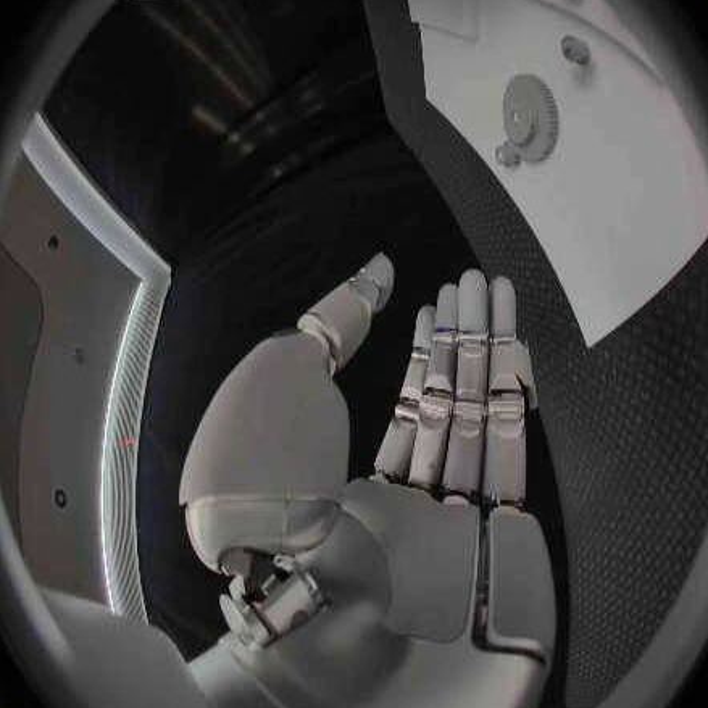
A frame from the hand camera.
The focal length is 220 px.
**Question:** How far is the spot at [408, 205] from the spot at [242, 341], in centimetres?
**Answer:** 79.3cm

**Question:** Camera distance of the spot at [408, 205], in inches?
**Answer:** 28.4in

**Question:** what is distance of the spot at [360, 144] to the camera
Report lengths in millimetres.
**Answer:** 869mm

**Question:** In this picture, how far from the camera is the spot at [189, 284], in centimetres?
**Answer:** 125.9cm

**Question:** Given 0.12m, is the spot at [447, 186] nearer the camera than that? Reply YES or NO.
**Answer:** NO

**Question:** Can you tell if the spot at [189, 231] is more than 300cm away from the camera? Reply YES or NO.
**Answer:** NO

